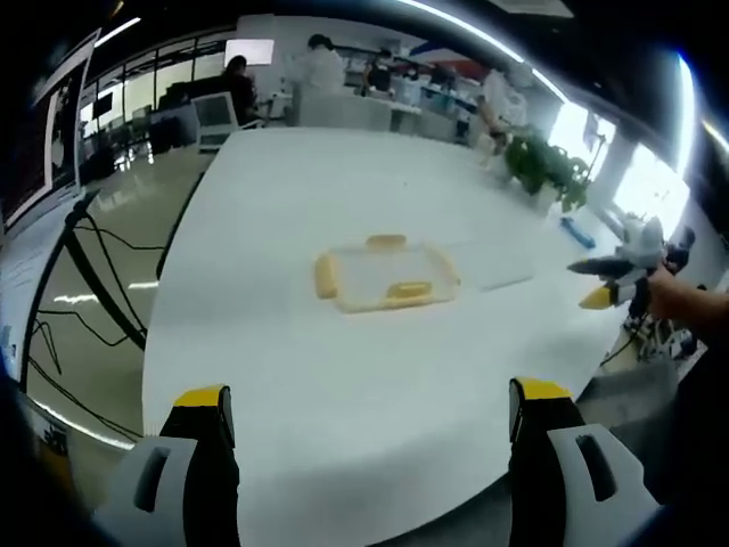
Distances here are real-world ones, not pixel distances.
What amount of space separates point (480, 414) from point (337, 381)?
160 mm

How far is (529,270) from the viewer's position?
1.393 ft

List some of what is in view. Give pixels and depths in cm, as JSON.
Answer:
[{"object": "white worktop", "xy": [342, 376], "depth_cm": 22.4}]

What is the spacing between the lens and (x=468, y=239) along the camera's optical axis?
44.9 centimetres

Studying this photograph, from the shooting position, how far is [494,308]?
33.0cm

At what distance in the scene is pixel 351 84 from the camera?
3696mm

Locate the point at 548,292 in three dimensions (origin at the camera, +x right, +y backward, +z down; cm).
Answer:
(35.4, -38.9, 3.7)

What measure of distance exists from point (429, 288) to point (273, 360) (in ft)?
0.66

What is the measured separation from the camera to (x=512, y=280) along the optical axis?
1.270 ft

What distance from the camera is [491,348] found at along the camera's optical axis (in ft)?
0.91

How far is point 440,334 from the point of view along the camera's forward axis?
0.28 m

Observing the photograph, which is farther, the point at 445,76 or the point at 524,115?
the point at 445,76

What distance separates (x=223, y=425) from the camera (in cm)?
6.7

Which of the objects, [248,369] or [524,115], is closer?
[248,369]

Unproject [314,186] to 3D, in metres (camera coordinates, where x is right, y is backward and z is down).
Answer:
(-0.121, -0.482, -0.186)

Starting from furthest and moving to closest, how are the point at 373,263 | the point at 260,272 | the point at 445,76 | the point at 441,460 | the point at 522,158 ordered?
1. the point at 445,76
2. the point at 522,158
3. the point at 373,263
4. the point at 260,272
5. the point at 441,460

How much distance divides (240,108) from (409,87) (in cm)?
343.2

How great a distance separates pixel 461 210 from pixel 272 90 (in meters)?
3.84
